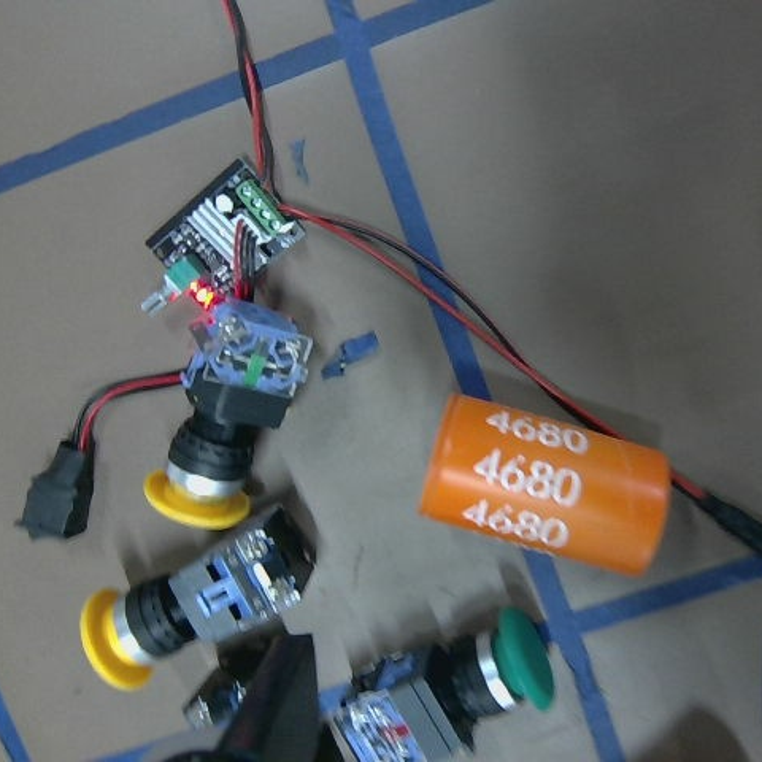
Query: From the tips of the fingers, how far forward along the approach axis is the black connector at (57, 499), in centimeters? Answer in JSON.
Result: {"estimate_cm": 12.6}
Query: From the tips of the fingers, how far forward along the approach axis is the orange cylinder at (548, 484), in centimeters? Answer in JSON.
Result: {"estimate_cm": 8.7}
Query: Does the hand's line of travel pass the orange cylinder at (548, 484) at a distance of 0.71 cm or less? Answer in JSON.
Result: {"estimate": false}
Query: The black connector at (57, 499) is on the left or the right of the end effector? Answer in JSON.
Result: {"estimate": "left"}
